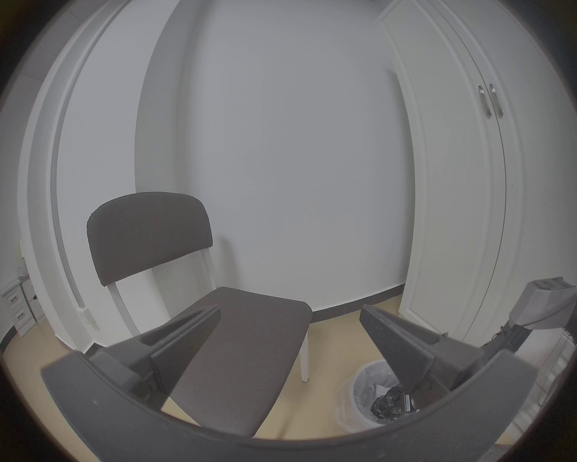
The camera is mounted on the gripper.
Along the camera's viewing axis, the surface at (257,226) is 69.8 cm out.
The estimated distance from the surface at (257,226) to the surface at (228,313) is 39.7 cm.
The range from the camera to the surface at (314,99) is 60.8 cm.
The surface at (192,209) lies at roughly 47.0 cm from the camera.
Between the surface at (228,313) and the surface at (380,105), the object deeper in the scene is the surface at (380,105).
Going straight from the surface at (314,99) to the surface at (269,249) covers 76.8 cm.
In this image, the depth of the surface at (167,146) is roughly 48.9 cm.
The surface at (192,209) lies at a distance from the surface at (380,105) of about 107.9 cm.
